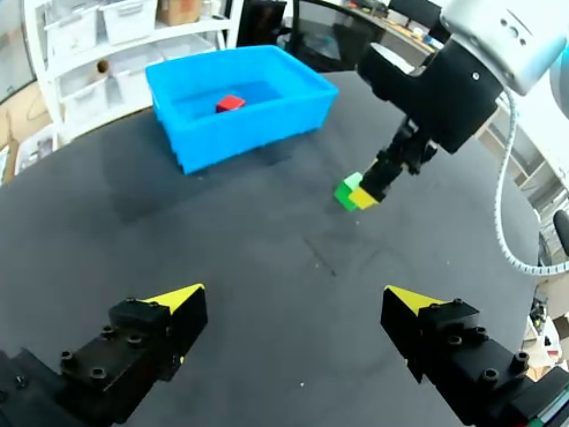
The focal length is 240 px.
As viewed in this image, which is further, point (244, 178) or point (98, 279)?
point (244, 178)

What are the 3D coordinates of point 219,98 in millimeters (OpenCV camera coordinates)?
(-104, -180, 346)

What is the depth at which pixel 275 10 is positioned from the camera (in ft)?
4.01

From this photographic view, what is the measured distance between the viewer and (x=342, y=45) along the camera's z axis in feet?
2.88

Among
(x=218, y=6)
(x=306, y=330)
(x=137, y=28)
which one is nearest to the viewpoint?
(x=306, y=330)

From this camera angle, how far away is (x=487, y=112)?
12.1 cm

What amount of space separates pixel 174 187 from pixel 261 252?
0.394 ft

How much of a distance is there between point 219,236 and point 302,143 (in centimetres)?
17.8

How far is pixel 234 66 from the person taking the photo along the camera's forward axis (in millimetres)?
340

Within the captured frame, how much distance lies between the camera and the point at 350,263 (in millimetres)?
248

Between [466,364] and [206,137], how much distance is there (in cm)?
26.3

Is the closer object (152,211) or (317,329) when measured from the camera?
(317,329)

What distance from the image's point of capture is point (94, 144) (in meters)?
0.25

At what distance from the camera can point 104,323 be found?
0.16 m

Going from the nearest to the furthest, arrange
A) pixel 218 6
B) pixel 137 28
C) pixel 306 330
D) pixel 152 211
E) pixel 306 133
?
pixel 306 330
pixel 152 211
pixel 306 133
pixel 137 28
pixel 218 6

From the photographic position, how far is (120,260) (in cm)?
19.5

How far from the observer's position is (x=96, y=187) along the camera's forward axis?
0.736ft

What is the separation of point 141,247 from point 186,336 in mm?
158

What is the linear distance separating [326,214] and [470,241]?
0.26 metres

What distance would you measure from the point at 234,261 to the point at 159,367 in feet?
0.54

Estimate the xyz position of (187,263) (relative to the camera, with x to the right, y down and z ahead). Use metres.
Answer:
(-0.090, 0.047, 0.212)

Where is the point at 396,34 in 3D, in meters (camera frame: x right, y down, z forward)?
(1.107, -1.780, 1.747)

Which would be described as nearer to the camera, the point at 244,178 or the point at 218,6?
the point at 244,178
